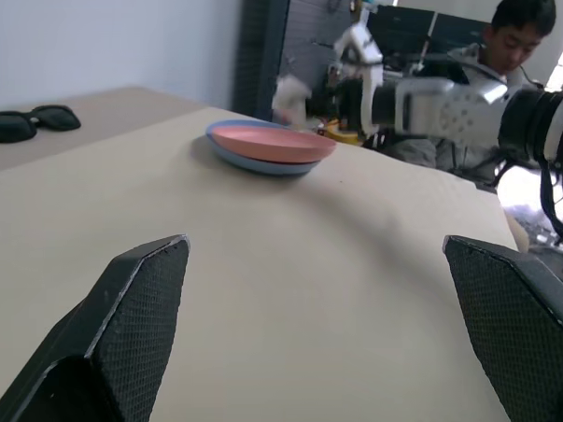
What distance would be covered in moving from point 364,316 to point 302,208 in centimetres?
17.8

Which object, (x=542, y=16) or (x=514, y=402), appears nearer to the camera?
(x=514, y=402)

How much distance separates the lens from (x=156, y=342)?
7.8 centimetres

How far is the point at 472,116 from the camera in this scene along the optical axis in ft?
1.23

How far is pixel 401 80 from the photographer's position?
423mm

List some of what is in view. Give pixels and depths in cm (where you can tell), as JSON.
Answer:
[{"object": "person", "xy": [493, 55]}, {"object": "light blue round plate", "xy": [256, 163], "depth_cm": 50.3}]

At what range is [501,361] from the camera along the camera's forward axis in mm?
74

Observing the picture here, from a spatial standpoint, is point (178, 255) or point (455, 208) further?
point (455, 208)

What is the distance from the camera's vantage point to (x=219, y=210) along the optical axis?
0.42 metres

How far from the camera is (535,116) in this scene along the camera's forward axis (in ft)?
1.11

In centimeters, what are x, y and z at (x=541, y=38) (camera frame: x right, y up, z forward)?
(71.2, 47.2, 99.7)

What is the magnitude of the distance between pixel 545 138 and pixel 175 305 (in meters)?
0.37

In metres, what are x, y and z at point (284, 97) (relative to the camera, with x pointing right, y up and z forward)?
(0.004, 0.147, 0.478)

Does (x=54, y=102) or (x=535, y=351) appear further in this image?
(x=54, y=102)

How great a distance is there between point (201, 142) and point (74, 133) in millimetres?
187

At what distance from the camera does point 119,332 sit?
6.3cm

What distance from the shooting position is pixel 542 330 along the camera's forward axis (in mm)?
63
